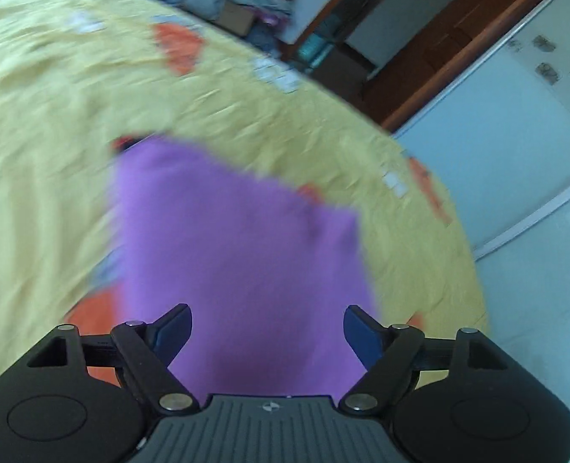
The camera is separated from the purple sweater located at (240, 249) by 0.274 meters.
The camera is separated from the yellow bedspread located at (20, 172) by 0.182 meters.
In this photo, of the spot at (386, 139) and the spot at (502, 194), the one closer to the camera is the spot at (386, 139).
From the camera, the spot at (276, 310) is more distant than the spot at (376, 398) by 0.198 meters.
The additional distance from the camera to the spot at (510, 84), beyond the spot at (147, 400), is 0.849 meters.
